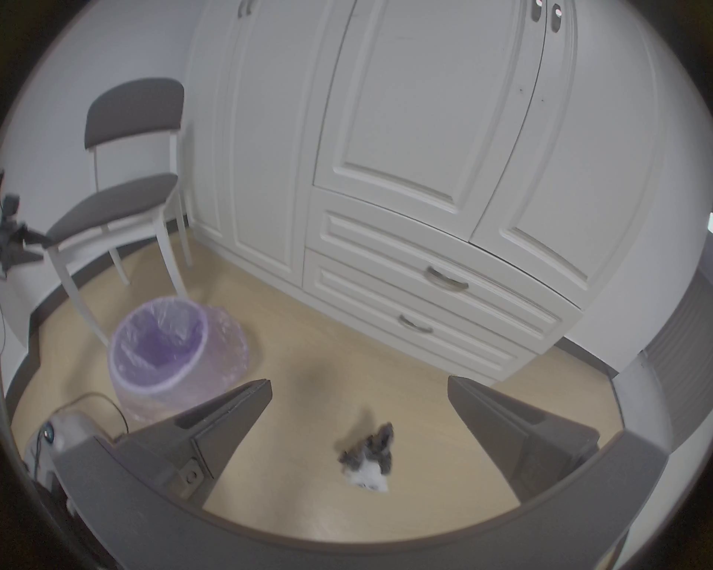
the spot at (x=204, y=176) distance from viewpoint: 58.2cm
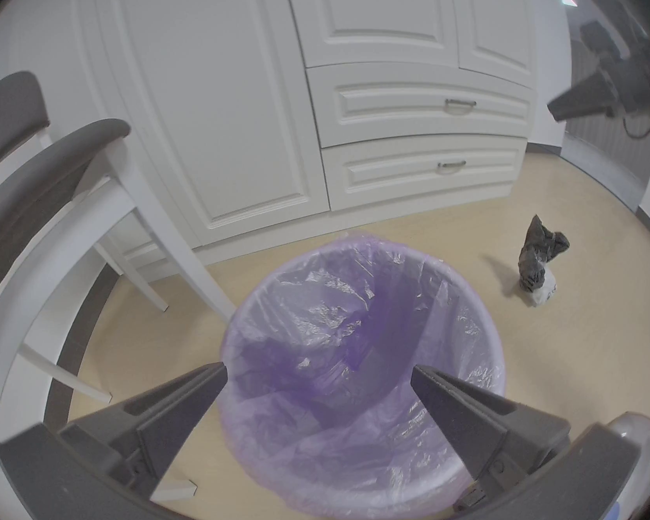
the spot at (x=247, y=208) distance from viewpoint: 52.1cm
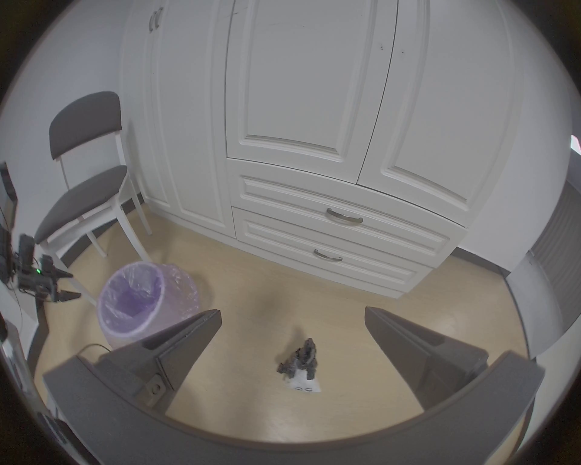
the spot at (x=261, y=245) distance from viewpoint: 66.7cm
